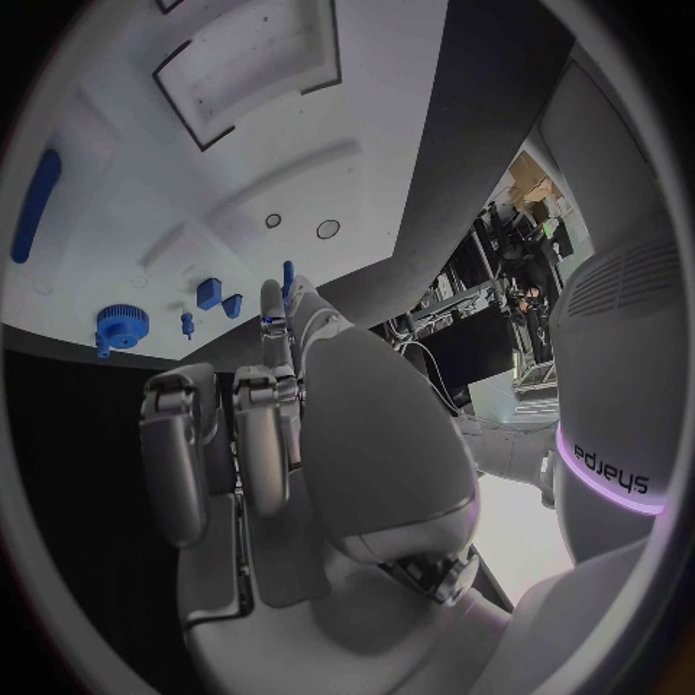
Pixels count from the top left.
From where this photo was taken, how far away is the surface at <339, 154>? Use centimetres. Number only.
10.4

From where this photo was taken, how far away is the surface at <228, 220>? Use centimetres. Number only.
11.4

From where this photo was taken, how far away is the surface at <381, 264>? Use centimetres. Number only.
28.6

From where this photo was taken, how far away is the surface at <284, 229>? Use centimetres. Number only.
14.5

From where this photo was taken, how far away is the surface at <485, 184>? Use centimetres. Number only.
17.1

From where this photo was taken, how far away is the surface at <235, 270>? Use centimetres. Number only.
16.2

